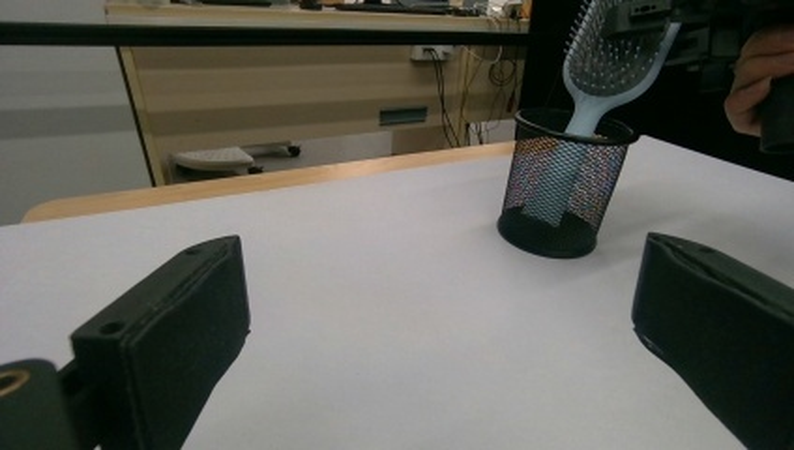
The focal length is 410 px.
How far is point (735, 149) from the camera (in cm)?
98.1
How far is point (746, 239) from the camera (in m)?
0.36
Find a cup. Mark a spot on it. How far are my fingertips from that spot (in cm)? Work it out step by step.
Where the fingertips would meet: pixel (432, 251), depth: about 11.4 cm
Cup: pixel (566, 165), depth: about 28.8 cm
Ahead = object depth - fingertip depth = 28.8 - 11.4 = 17.4 cm
Right of the fingertips: about 11.0 cm
Down from the fingertips: about -4.9 cm
Straight-line distance = sqrt(ahead^2 + right^2 + down^2) = sqrt(17.4^2 + 11.0^2 + (-4.9)^2) = 21.2 cm
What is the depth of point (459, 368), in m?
0.22
